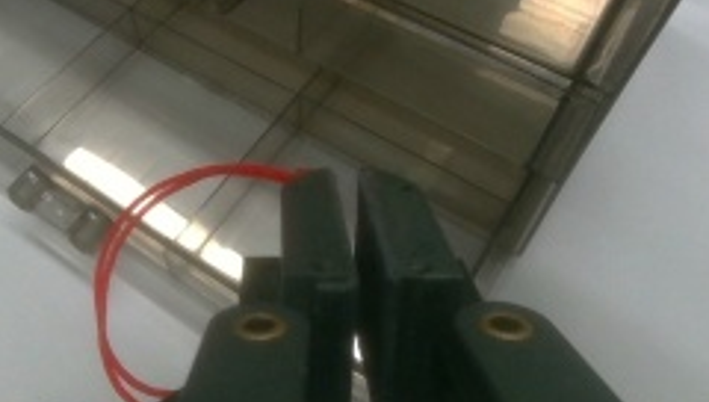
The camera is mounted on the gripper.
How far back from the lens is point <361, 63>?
17.6 cm
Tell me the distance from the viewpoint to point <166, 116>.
21.9 cm
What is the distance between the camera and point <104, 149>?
21.0 cm
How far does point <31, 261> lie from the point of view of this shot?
18.9 cm
